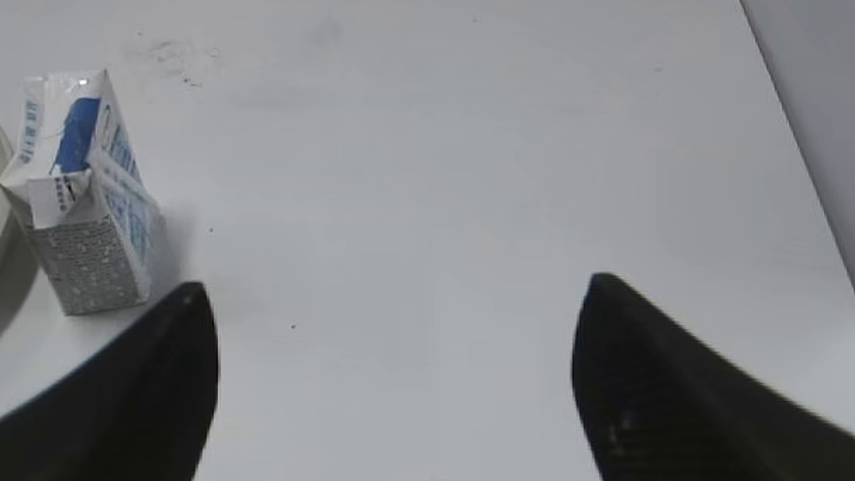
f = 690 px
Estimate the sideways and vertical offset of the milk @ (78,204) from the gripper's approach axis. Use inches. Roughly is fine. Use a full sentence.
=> Aligning the claw with the milk @ (78,204) in gripper coordinates takes 5 in to the left and 2 in down.
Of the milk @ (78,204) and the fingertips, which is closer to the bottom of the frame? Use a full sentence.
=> The fingertips are closer to the bottom edge than the milk @ (78,204).
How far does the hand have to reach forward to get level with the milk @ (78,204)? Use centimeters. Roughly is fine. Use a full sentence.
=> The fingertips would draw level with the milk @ (78,204) after a forward move of 17 cm.
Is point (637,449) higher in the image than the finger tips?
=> No.
